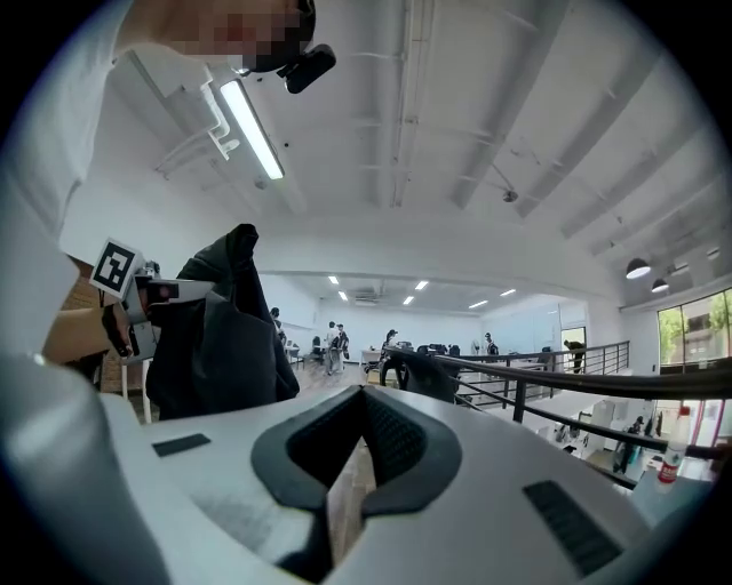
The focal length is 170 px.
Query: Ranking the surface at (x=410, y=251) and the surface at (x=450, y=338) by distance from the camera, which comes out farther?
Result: The surface at (x=450, y=338).
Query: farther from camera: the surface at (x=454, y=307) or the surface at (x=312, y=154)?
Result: The surface at (x=454, y=307).
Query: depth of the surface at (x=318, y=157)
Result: 190 centimetres.
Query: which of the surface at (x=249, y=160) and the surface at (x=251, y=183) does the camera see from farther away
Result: The surface at (x=251, y=183).
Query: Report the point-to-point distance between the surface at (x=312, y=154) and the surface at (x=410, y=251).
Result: 194 centimetres.
